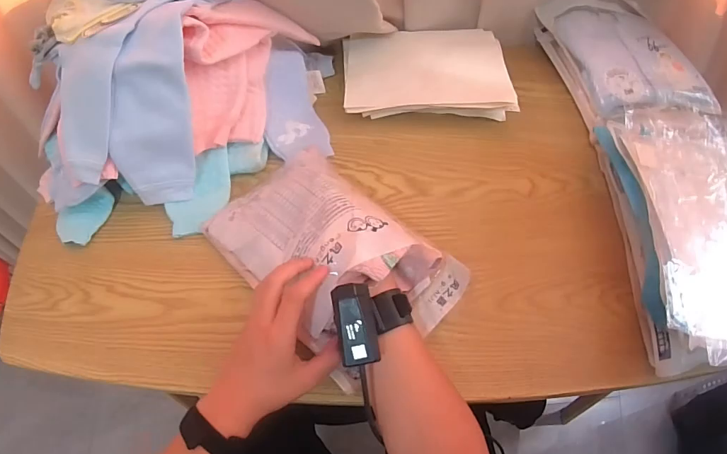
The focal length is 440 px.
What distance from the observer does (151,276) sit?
20.11 inches

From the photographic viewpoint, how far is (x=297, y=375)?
371 millimetres

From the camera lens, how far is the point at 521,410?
0.634 metres

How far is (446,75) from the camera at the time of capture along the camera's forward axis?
0.631 meters

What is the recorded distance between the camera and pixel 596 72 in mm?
572

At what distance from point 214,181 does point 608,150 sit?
1.767ft

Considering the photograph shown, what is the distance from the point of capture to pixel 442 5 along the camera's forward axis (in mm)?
677

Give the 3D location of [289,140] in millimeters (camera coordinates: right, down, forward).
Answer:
(-104, -125, 608)

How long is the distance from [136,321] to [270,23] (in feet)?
1.478

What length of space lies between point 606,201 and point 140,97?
24.53 inches

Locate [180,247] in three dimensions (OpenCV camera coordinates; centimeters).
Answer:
(-23.6, 2.5, 52.9)

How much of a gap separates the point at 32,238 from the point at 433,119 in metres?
0.663

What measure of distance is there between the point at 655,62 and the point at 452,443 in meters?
0.646

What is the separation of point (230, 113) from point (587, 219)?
0.501 m

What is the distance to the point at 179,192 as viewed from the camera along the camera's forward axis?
1.820 feet

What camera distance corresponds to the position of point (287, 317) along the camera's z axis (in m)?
0.373

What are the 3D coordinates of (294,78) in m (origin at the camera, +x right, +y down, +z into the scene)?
(-0.097, -0.221, 0.615)

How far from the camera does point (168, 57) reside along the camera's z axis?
45.5cm
